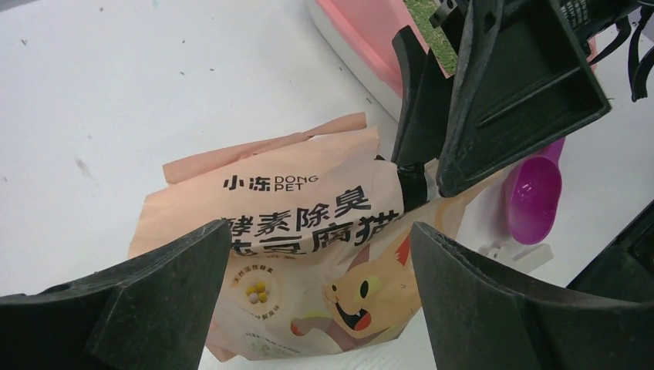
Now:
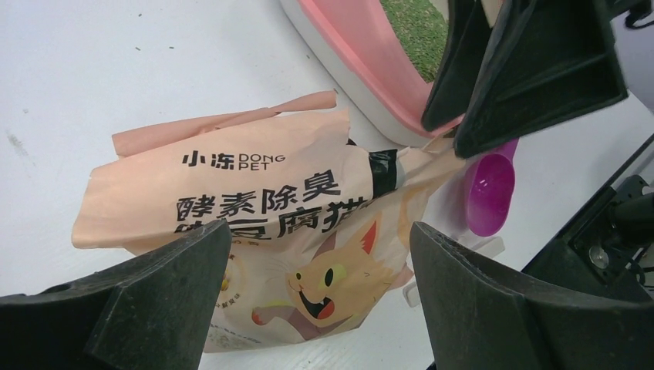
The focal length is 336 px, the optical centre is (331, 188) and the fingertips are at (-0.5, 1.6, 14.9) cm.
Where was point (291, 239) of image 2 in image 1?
[326, 253]
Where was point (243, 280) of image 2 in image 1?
[281, 292]
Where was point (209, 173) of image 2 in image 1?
[247, 196]
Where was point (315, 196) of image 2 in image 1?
[346, 211]
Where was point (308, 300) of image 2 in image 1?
[345, 311]
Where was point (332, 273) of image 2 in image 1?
[367, 285]
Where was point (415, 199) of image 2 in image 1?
[450, 209]
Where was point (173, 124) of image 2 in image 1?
[215, 152]
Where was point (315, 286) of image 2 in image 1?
[350, 298]
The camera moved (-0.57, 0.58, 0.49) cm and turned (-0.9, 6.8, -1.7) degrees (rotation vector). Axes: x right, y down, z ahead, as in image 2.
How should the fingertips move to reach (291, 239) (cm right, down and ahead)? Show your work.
In image 1: (326, 253)
Lens distortion: small
With the camera's turn undone = (326, 253) rotated by (0.9, -6.8, 1.7) degrees = (284, 247)
Parallax in y = 247 − 239 = 8 px, too small to triangulate
Estimated depth ≈ 20.6 cm
Right of the camera = (x − centre x) × depth ÷ focal length = (291 − 331) × 20.6 ÷ 336 = -2.5 cm
Down from the camera = (y − centre y) × depth ÷ focal length = (239 − 188) × 20.6 ÷ 336 = 3.1 cm
Offset = (right, down, depth) − fingertips = (-2.5, 3.1, 20.6) − (-0.5, 1.6, 14.9) = (-2.0, 1.5, 5.7) cm
Would closing now pinch that exact spot? no
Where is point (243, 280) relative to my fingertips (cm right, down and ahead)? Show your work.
In image 1: (281, 292)
Lens distortion: small
With the camera's turn undone = (281, 292) rotated by (0.9, -6.8, 1.7) degrees = (237, 287)
Parallax in y = 287 − 280 = 7 px, too small to triangulate
Estimated depth ≈ 21.5 cm
Right of the camera = (x − centre x) × depth ÷ focal length = (243 − 331) × 21.5 ÷ 336 = -5.6 cm
Down from the camera = (y − centre y) × depth ÷ focal length = (280 − 188) × 21.5 ÷ 336 = 5.9 cm
Offset = (right, down, depth) − fingertips = (-5.6, 5.9, 21.5) − (-0.5, 1.6, 14.9) = (-5.1, 4.3, 6.6) cm
Would closing now pinch that exact spot? no
